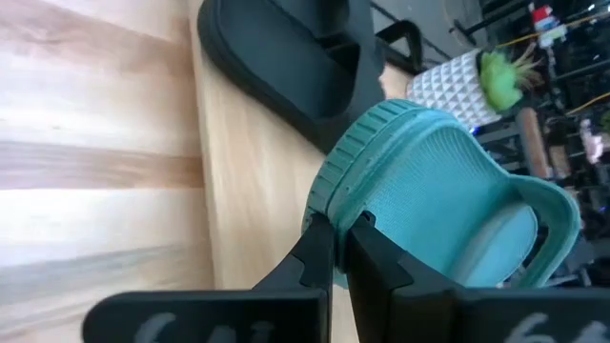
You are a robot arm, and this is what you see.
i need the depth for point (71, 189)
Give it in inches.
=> Roughly 7.8 inches from the viewpoint.
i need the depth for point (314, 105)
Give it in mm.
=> About 267 millimetres.
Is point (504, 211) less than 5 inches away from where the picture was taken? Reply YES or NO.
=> NO.
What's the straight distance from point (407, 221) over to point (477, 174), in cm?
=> Somewhere around 4.0 centimetres.
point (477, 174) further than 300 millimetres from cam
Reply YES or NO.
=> NO.
